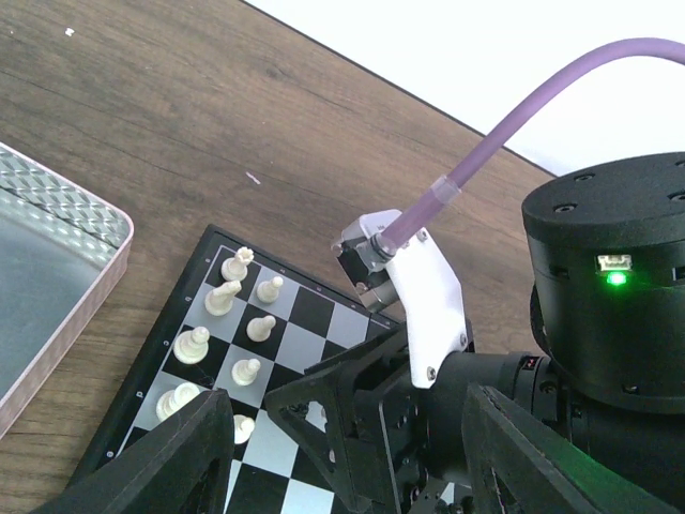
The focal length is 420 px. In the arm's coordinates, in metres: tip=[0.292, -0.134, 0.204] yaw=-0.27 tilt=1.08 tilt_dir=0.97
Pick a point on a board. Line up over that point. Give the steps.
Board: at (274, 479)
Going straight down, the gripper lands at: (178, 476)
Gap right in the picture ≈ 0.052 m
Gap up in the picture ≈ 0.000 m
Picture right, in the arm's axes = (cos(yaw), sin(yaw)) = (cos(-0.27), sin(-0.27)) = (0.964, -0.267)
Picture up, in the arm's axes = (-sin(yaw), cos(yaw)) = (0.267, 0.964)
Move = gap right × picture right + gap up × picture up = 0.052 × (0.964, -0.267) + 0.000 × (0.267, 0.964) = (0.050, -0.014) m
Target = tip + move = (0.292, -0.134) + (0.050, -0.014) = (0.342, -0.148) m
Distance to move = √(0.050² + (-0.014)²) = 0.052 m
Already lined up (within 0.02 m)? 0.052 ≥ 0.02, so no
